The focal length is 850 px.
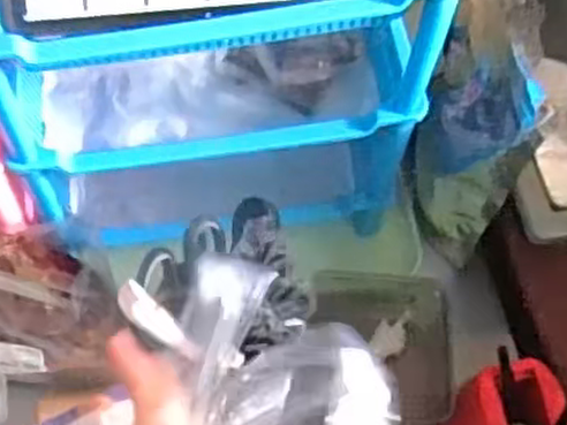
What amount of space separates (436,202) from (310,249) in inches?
4.84

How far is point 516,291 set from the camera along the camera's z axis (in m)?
0.787

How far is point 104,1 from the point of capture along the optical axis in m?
0.521

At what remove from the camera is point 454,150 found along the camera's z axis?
713 mm

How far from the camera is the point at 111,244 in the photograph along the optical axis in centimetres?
65.9

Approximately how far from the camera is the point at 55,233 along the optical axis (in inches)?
25.82

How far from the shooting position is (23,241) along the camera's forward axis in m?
0.648

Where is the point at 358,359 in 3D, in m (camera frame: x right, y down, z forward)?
(0.028, 0.056, 0.330)

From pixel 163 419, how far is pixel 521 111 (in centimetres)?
36.4

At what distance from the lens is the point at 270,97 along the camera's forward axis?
2.197ft

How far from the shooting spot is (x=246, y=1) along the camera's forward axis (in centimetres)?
53.0

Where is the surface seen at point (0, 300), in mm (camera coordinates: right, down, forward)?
(-219, 68, 638)

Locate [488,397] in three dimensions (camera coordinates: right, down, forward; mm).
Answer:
(146, 134, 644)

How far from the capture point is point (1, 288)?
0.636 meters
